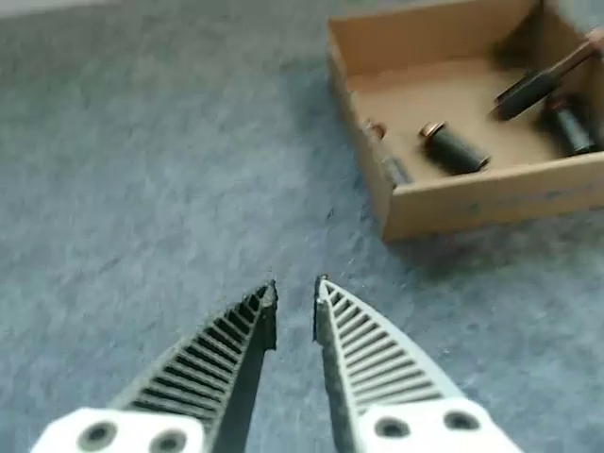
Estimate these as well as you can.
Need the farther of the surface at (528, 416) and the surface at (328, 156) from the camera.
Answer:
the surface at (328, 156)
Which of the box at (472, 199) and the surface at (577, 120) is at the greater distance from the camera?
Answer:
the surface at (577, 120)
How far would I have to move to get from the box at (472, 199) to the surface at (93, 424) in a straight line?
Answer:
about 189 mm
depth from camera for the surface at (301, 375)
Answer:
about 204 mm
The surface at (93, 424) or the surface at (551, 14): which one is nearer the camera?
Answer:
the surface at (93, 424)
